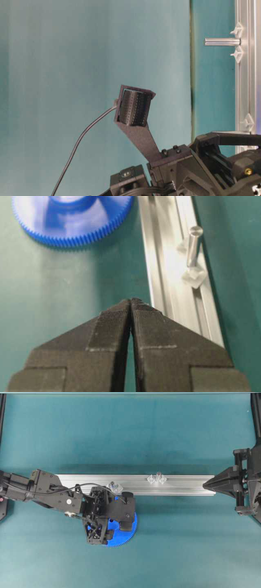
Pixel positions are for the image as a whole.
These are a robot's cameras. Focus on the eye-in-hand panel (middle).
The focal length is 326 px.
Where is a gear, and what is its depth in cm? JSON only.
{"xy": [74, 224], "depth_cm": 36.5}
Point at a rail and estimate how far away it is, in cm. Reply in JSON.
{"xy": [164, 264], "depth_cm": 33.4}
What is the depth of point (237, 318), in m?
0.319
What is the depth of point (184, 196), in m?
0.367
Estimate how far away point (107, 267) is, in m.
0.355
